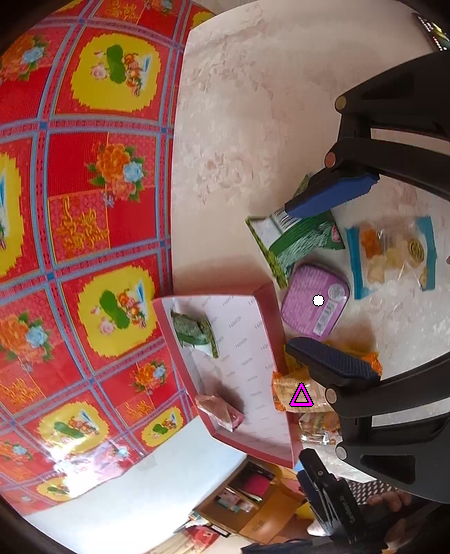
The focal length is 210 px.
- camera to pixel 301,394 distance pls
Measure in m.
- approx. 0.151 m
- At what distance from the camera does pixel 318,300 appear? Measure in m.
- approx. 0.148 m
